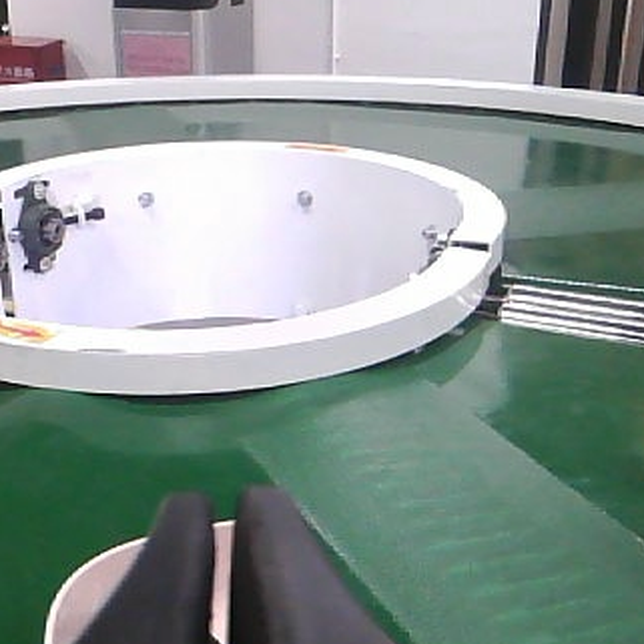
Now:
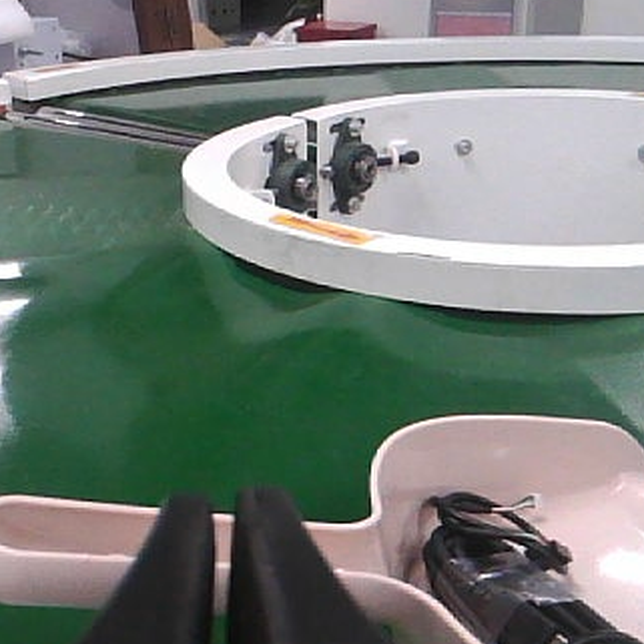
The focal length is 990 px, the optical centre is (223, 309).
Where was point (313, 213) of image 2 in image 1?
[6, 283]
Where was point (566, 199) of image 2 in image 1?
[242, 242]
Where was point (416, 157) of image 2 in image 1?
[101, 213]
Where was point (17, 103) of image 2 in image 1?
out of view
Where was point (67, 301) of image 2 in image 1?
out of view
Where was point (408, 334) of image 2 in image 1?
[94, 427]
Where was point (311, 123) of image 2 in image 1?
out of view
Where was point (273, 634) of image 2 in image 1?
on the gripper
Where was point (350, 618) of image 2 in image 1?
on the gripper
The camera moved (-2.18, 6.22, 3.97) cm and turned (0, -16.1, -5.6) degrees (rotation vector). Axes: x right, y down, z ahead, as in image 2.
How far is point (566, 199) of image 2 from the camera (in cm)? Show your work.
Same point in image 1: (242, 242)
Lens distortion: small
Corrected for the turn = (242, 242) rotated by (0, 16.1, 5.6) degrees = (536, 255)
Parallax in y = 255 − 199 = 56 px
Pixels from centre = 255 − 309 = -54 px
Depth = (focal length × move down − pixels from centre × move ahead) ÷ parallax = (990 × 6.22 − (-54) × 3.97) ÷ 56 = (6157.8 − (-214.38)) ÷ 56 = 6372.18 ÷ 56 = 113.8 cm
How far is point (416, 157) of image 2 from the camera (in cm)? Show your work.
Same point in image 1: (101, 213)
Lens distortion: small
Corrected for the turn = (101, 213) rotated by (0, 16.1, 5.6) degrees = (391, 215)
Parallax in y = 215 − 157 = 58 px
Pixels from centre = 215 − 309 = -94 px
Depth = (focal length × move down − pixels from centre × move ahead) ÷ parallax = (990 × 6.22 − (-94) × 3.97) ÷ 58 = (6157.8 − (-373.18)) ÷ 58 = 6530.98 ÷ 58 = 112.6 cm
